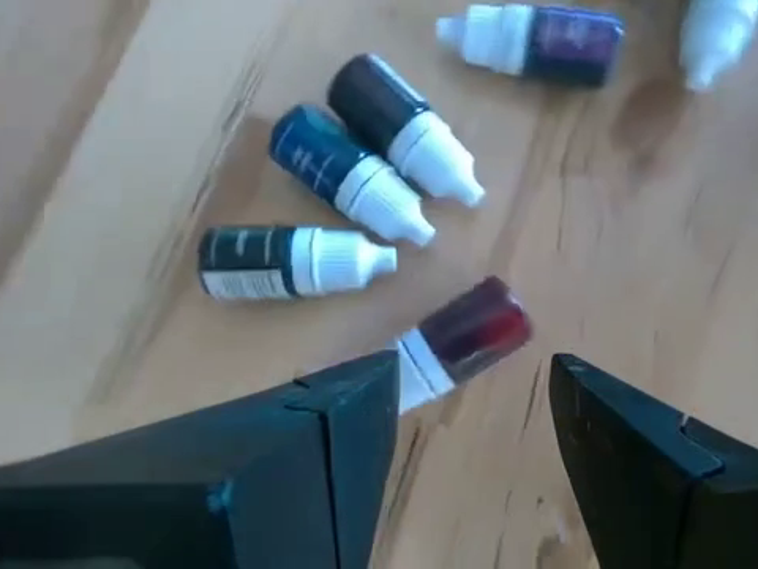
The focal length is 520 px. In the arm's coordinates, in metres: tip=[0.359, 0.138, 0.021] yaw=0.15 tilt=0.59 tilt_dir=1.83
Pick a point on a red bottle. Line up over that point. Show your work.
Red bottle: pixel (471, 335)
Going straight down, the gripper lands at: (481, 376)
Gap right in the image ≈ -0.003 m
Gap up in the image ≈ 0.009 m
Image right, in the arm's axes = (cos(yaw), sin(yaw)) = (cos(0.15), sin(0.15)) = (0.989, 0.149)
Image up, in the arm's axes = (-sin(yaw), cos(yaw)) = (-0.149, 0.989)
Move = gap right × image right + gap up × image up = -0.003 × (0.989, 0.149) + 0.009 × (-0.149, 0.989) = (-0.004, 0.008) m
New position = tip + move = (0.359, 0.138) + (-0.004, 0.008) = (0.355, 0.146) m
Distance to move = √((-0.004)² + 0.008²) = 0.009 m
Lined up already (within 0.02 m)? 0.009 < 0.02, so yes
